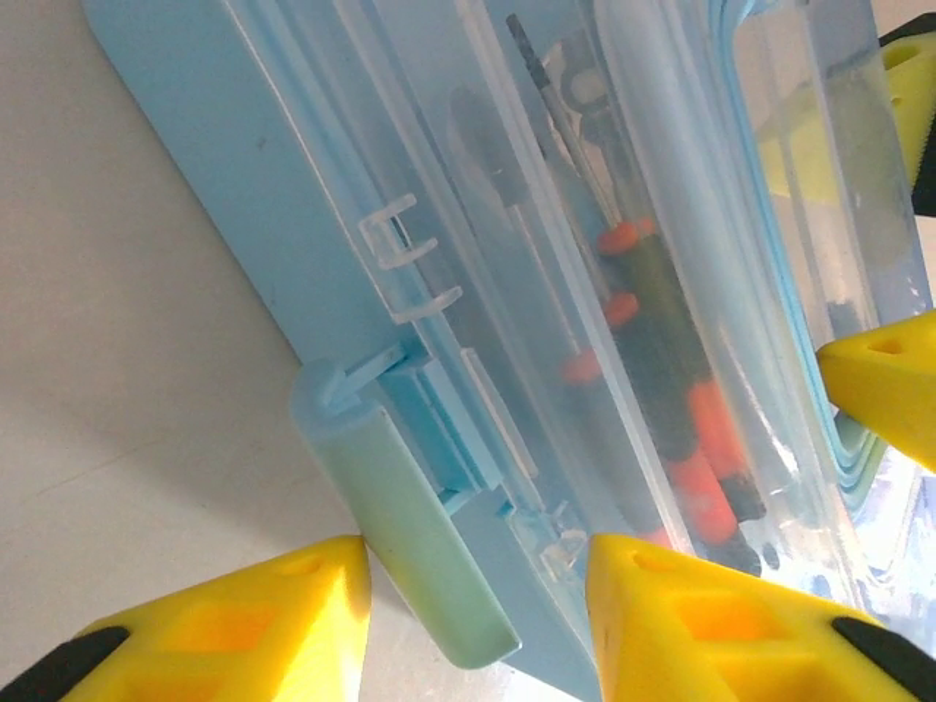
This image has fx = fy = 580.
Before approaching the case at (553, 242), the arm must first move 1.4 cm right and 4.4 cm up.
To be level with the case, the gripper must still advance 3.6 cm.
